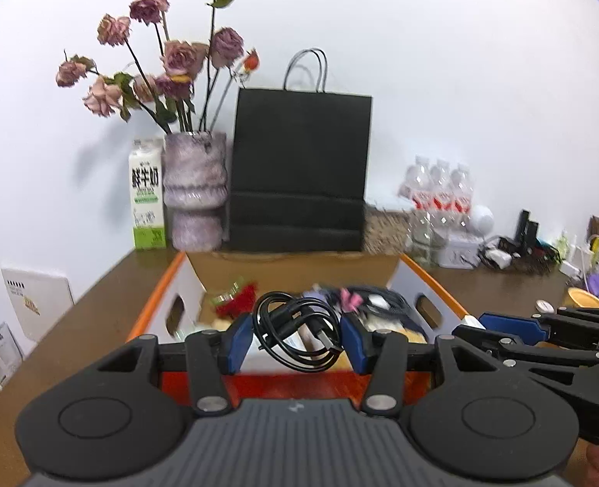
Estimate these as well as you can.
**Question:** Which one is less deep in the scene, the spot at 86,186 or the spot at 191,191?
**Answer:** spot at 191,191

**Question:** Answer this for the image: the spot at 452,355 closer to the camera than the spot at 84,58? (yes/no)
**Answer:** Yes

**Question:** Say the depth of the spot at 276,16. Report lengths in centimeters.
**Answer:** 50.2

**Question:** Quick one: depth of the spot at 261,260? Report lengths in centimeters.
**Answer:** 40.7

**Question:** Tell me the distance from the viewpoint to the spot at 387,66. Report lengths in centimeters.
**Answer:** 55.4

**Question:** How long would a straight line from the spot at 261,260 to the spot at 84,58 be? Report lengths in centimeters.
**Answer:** 52.4

